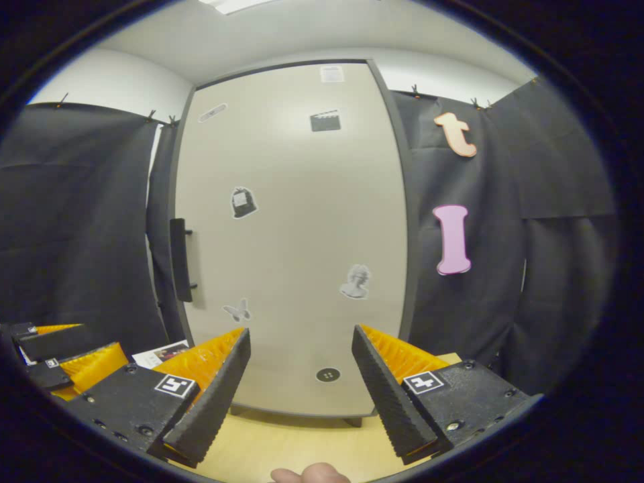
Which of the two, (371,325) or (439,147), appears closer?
(371,325)

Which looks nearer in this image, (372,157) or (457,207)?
(372,157)

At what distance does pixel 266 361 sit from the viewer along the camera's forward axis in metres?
0.31

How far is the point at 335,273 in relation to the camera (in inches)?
11.58

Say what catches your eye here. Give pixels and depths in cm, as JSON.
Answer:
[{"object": "handle", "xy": [179, 260], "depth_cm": 27.8}]

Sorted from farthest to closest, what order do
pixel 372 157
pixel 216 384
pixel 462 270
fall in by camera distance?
1. pixel 462 270
2. pixel 372 157
3. pixel 216 384

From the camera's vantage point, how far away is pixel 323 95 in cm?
29.1

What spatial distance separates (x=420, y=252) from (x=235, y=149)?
2.625ft

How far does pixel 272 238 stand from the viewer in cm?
29.7

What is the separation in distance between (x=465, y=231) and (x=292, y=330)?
0.88 metres

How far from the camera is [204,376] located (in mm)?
72

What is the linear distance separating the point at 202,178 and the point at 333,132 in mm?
228

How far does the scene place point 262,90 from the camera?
0.30m

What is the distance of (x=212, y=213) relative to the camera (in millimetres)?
305

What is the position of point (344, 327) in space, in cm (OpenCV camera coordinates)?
(3.6, 14.4, 29.7)

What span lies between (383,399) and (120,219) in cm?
119.3

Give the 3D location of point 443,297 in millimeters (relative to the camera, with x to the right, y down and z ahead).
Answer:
(529, 264, 797)

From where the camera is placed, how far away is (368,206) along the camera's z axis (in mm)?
290
